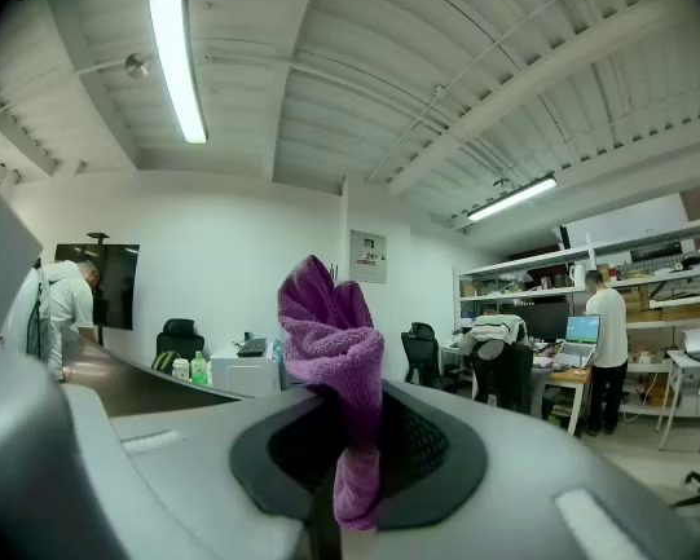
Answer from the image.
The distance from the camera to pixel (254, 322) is 1.71 m.
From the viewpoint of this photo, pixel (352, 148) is 1.68 m away.
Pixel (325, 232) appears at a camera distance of 2.08 m.
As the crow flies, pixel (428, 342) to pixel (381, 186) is 1.82 m.
